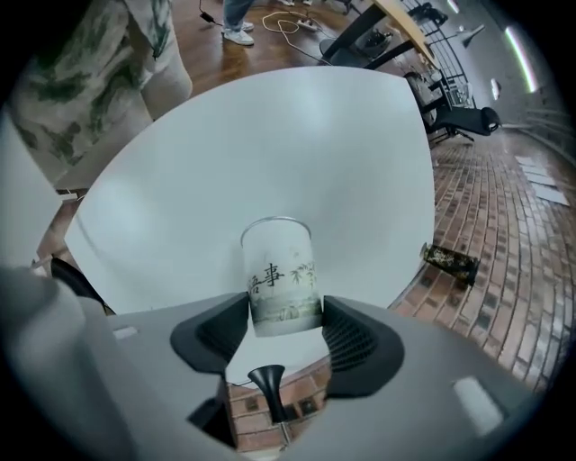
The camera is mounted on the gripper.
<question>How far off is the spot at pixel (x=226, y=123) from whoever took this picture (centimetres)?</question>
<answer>12.3 cm.</answer>
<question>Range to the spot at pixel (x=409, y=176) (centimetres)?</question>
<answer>23.1 cm.</answer>
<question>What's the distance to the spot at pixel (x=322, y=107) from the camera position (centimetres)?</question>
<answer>14.8 cm.</answer>
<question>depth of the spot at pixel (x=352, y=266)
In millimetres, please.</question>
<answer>234 mm.</answer>
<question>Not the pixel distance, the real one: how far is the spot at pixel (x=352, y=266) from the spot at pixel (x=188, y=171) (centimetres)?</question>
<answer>28.7 cm.</answer>
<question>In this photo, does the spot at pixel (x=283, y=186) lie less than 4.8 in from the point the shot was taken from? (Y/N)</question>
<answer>N.</answer>
